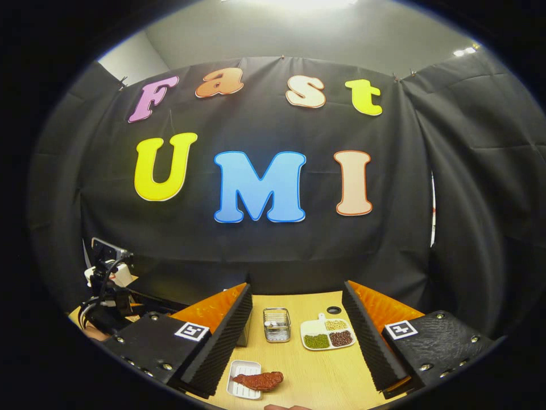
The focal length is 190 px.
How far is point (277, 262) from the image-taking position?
638 millimetres

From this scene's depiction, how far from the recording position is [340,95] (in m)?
0.64

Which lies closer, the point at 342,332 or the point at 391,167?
the point at 342,332

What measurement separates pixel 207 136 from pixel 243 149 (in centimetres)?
16.7

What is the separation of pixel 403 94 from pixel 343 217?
851 mm

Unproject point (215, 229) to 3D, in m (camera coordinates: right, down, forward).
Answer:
(-0.211, 0.098, 0.635)

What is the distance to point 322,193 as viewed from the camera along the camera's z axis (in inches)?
25.19

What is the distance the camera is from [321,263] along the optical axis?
25.12 inches

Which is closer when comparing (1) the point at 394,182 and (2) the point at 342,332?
(2) the point at 342,332

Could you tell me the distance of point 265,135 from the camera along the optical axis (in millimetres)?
637

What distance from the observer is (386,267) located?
61.8 centimetres

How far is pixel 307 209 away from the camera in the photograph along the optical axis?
0.64 metres

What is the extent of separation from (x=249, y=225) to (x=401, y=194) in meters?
0.63

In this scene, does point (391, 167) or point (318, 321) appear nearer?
point (318, 321)

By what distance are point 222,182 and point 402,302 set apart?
0.95 m

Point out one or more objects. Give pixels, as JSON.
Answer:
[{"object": "white tray", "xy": [242, 387]}, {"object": "little wire basket", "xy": [276, 325]}]

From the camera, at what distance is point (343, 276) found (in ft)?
2.09

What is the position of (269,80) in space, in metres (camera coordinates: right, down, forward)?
(-0.041, -0.643, 0.638)
